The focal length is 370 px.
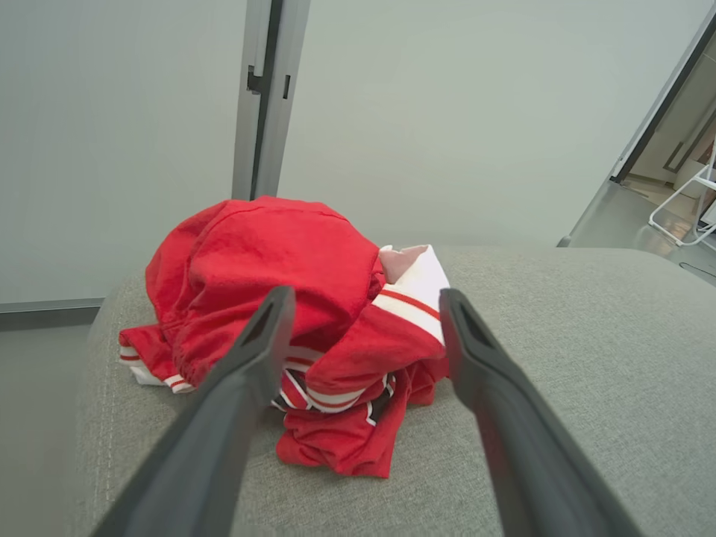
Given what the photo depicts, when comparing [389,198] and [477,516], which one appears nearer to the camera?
[477,516]

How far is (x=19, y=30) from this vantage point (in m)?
0.40

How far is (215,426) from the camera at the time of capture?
68 mm

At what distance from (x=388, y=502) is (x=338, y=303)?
0.13 metres

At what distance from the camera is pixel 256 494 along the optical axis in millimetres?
210

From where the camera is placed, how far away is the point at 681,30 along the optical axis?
818 millimetres

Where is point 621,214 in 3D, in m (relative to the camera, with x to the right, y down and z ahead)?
(1.989, -0.408, 2.743)

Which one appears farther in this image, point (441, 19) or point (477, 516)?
point (441, 19)

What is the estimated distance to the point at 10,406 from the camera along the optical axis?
516 mm

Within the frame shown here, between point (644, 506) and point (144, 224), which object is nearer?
point (644, 506)

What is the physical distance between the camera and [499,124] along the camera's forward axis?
0.78 metres

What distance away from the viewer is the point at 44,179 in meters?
0.50

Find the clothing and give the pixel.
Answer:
[294, 314]

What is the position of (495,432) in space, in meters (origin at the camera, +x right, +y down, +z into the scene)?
(0.026, 0.031, 0.070)

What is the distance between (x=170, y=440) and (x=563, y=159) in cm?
107.0

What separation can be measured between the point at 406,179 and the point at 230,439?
744 millimetres

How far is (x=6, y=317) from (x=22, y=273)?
0.14 meters

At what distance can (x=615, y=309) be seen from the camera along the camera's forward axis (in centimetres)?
49.7
